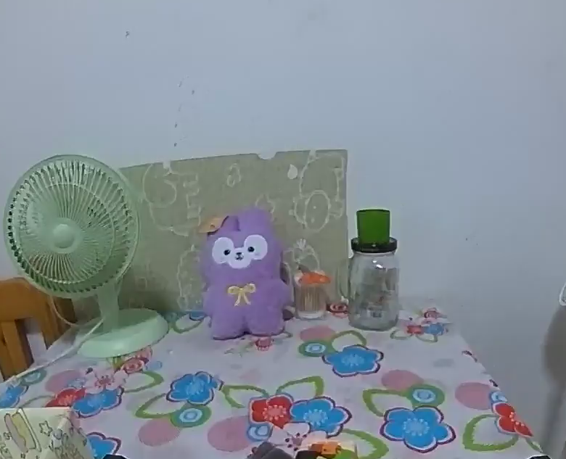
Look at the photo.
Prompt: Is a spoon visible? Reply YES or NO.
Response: NO.

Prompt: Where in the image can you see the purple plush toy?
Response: column 245, row 278

